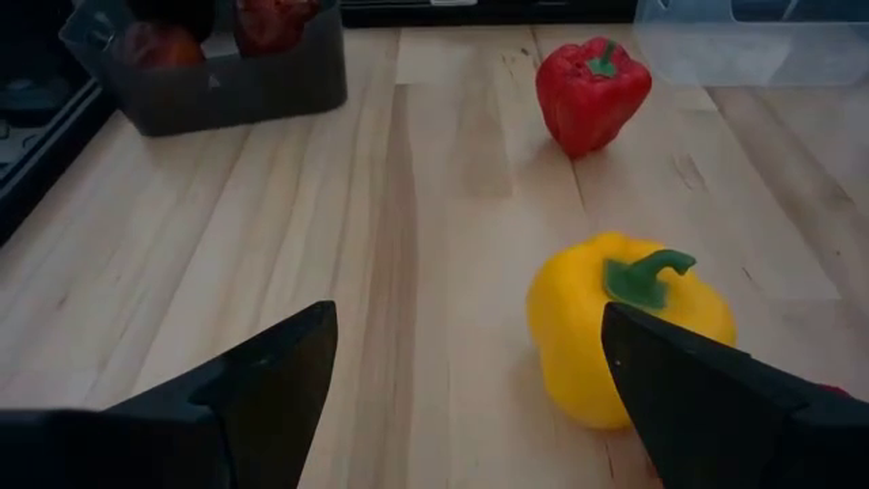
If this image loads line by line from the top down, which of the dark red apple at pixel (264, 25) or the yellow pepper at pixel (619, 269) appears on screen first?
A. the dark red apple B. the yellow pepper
A. the dark red apple
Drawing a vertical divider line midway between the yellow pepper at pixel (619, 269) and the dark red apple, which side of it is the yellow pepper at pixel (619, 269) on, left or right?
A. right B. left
A. right
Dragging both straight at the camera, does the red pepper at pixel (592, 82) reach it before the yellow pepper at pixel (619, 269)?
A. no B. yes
A. no
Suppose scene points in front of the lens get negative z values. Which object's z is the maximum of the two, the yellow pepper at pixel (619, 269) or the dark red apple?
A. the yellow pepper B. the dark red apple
A. the yellow pepper
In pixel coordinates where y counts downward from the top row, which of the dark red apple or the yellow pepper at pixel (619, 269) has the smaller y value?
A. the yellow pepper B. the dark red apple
B. the dark red apple
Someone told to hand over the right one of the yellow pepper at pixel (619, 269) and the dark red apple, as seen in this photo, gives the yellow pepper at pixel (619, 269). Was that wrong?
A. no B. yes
A. no
